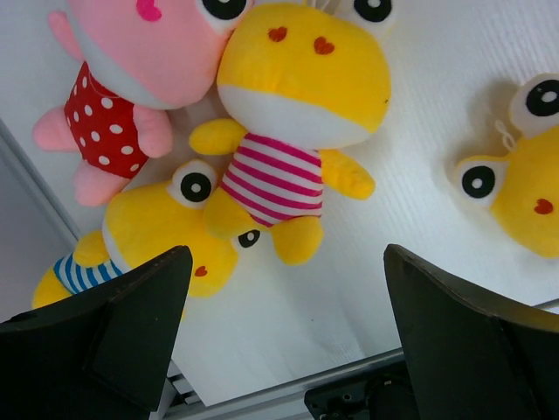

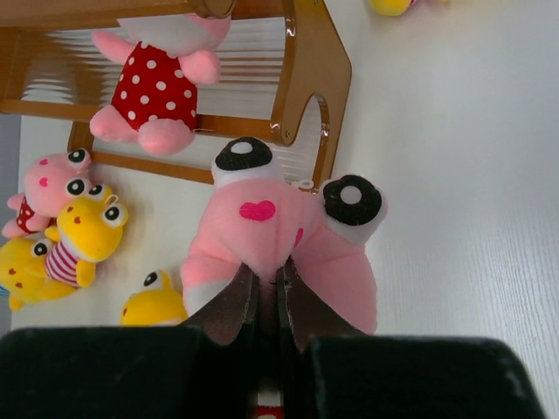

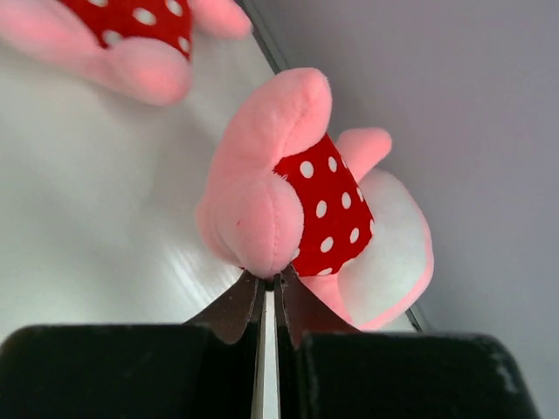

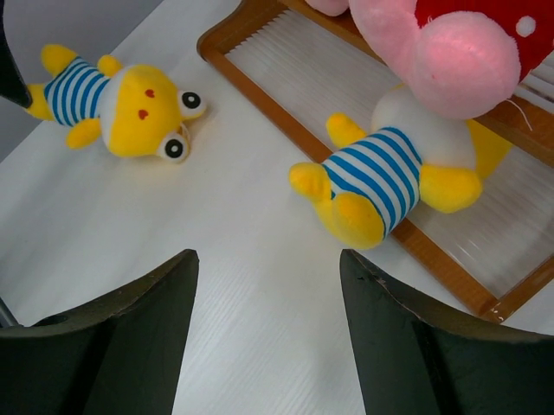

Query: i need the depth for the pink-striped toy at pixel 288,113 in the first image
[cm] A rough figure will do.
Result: Depth: 22cm.
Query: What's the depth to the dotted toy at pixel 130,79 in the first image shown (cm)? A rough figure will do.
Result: Estimated at 22cm.
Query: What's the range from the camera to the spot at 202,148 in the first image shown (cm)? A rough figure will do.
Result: 26cm from the camera.
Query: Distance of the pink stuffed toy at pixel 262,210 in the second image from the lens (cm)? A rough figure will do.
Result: I'd estimate 14cm.
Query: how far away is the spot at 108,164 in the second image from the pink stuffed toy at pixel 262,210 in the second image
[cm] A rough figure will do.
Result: ~56cm
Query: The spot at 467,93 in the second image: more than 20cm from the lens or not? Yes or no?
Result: yes
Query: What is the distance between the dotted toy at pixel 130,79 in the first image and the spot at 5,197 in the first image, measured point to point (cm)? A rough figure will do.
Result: Around 28cm, point to point.
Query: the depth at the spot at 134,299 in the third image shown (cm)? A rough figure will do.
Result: Somewhere near 23cm.
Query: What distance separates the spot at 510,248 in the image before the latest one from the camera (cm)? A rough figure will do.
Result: It's about 28cm away.
